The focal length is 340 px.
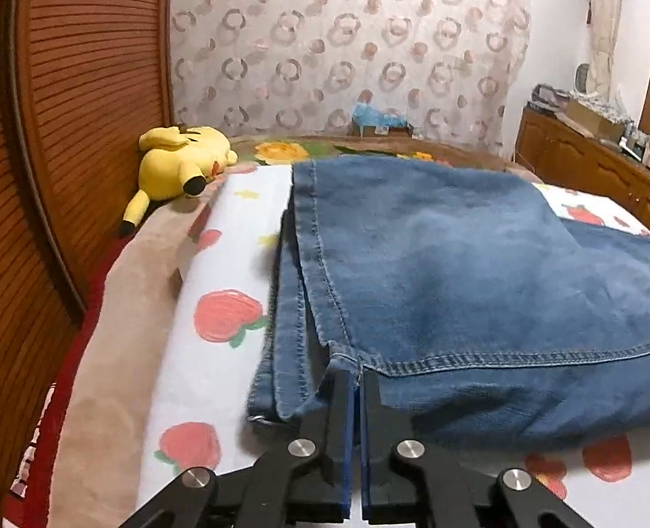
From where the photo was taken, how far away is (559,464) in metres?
0.126

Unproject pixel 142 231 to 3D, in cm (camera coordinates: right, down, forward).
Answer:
(-40.7, -8.0, 68.6)

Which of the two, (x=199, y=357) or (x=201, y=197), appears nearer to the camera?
(x=199, y=357)

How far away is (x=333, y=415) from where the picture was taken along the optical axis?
86 mm

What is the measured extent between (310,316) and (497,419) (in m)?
0.106

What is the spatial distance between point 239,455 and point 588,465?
189 millimetres

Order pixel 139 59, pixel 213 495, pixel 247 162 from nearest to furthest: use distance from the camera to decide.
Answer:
pixel 213 495
pixel 139 59
pixel 247 162

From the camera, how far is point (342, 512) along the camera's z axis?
0.201ft

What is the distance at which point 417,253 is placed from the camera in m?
0.205

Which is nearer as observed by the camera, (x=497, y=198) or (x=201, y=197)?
(x=497, y=198)

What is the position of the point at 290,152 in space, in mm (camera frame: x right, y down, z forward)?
(-129, -408, 1199)

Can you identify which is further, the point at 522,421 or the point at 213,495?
the point at 522,421

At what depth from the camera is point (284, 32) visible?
157.5 centimetres

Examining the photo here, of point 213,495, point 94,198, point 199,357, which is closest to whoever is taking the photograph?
point 213,495

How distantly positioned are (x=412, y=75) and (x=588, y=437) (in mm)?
2089

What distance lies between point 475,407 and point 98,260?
2.565ft

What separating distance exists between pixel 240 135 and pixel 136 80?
3.898 ft

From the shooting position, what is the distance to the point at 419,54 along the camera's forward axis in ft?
5.554

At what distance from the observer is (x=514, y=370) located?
5.29 inches

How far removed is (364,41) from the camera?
1.645 m

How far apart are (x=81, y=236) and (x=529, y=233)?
2.477ft

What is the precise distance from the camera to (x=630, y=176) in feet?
3.574

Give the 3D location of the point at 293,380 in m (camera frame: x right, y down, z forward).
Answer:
(-0.015, 0.051, 0.145)
